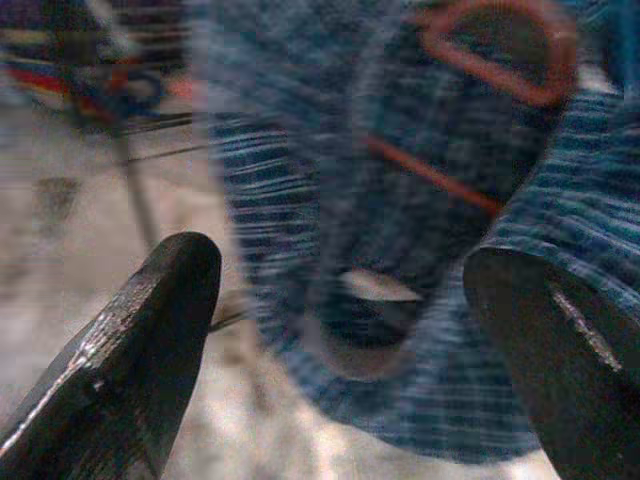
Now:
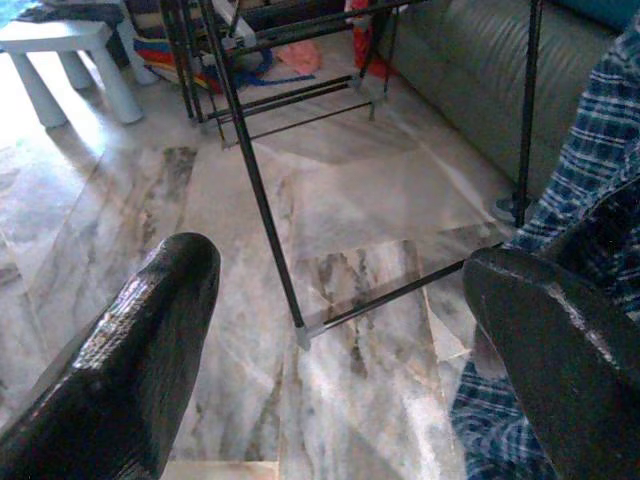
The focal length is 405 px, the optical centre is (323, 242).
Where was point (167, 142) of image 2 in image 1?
[43, 172]
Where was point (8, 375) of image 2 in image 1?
out of view
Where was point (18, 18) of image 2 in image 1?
out of view
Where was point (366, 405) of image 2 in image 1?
[273, 440]
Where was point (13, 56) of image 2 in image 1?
out of view
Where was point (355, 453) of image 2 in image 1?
out of view
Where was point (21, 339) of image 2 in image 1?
out of view
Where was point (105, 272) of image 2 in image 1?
out of view
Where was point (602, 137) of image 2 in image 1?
moved
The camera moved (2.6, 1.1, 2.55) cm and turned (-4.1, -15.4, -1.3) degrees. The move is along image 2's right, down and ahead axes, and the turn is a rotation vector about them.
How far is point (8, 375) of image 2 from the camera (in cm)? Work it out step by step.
Match in image 1: out of view, so can't triangulate
Depth ≈ 77.7 cm
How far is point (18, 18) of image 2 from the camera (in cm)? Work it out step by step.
Match in image 1: out of view, so can't triangulate
Depth ≈ 107.7 cm
